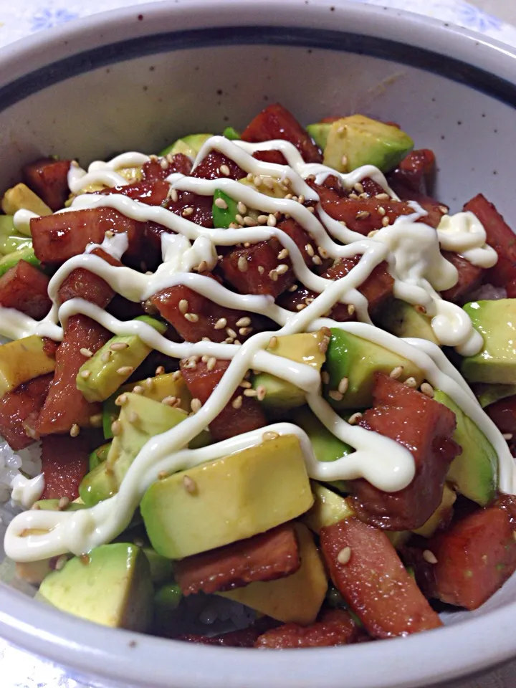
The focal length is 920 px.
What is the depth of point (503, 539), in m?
0.212
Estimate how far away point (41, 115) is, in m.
0.270
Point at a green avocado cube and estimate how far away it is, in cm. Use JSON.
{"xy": [104, 587], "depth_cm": 19.2}
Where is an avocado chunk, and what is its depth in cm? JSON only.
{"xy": [228, 498], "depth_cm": 19.2}
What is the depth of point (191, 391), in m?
0.213
